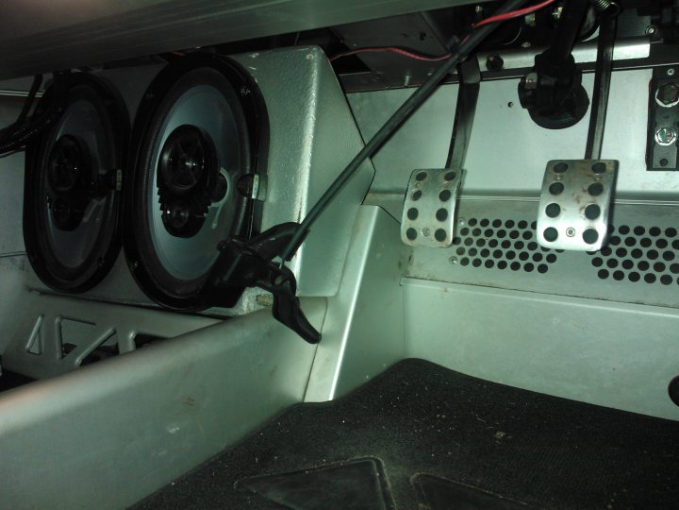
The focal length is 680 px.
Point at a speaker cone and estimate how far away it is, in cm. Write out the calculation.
Pixel: (190, 178)
Endpoints: (168, 306), (211, 57)
Apparent size = √((211 − 168)² + (306 − 57)²) = 253 px
Actual size ≈ 22.8 cm
Distance = focal length × actual size ÷ apparent size = 680 × 22.8 ÷ 253 = 61.3 cm
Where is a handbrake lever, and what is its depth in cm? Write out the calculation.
Pixel: (264, 274)
Endpoints: (234, 237), (320, 340)
Apparent size = √((320 − 234)² + (340 − 237)²) = 134 px
Actual size ≈ 10.4 cm
Distance = focal length × actual size ÷ apparent size = 680 × 10.4 ÷ 134 = 52.8 cm
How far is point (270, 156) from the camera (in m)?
0.584
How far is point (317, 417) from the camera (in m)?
0.583
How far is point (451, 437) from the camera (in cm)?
56.5
